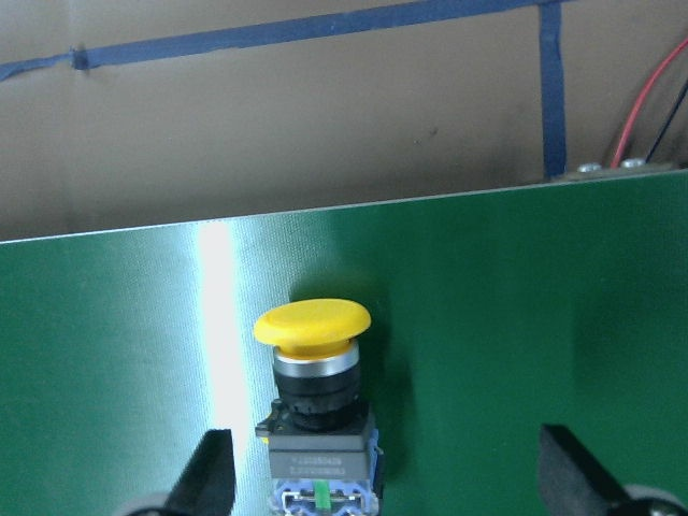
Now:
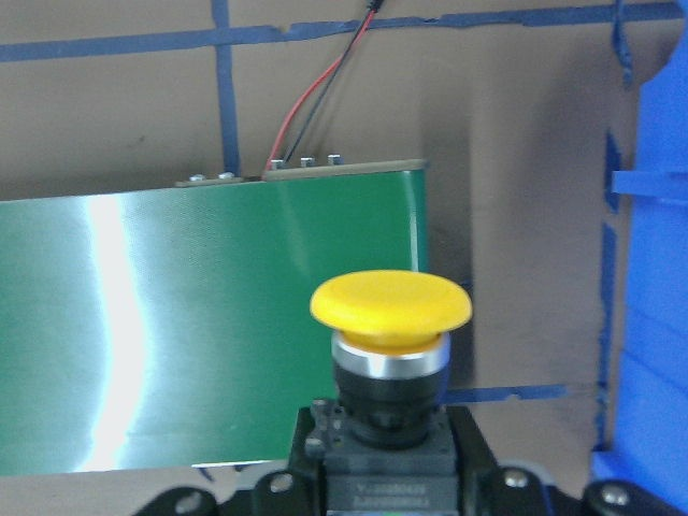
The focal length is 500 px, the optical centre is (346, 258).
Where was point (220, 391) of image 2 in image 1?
hidden
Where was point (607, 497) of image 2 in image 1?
on the gripper
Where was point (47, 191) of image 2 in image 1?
[308, 203]
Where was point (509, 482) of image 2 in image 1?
on the gripper
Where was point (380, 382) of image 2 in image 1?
moved
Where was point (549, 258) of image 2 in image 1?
out of view
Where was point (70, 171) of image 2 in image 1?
[338, 177]
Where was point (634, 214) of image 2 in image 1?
out of view
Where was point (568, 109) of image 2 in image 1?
out of view
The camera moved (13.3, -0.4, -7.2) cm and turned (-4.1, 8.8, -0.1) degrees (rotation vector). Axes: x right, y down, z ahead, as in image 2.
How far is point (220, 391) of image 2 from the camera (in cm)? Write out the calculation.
In image 1: hidden, so can't triangulate
Depth ≈ 26.8 cm
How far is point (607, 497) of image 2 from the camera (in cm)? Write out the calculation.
In image 1: it moves with the camera, so can't triangulate
Depth ≈ 10.3 cm
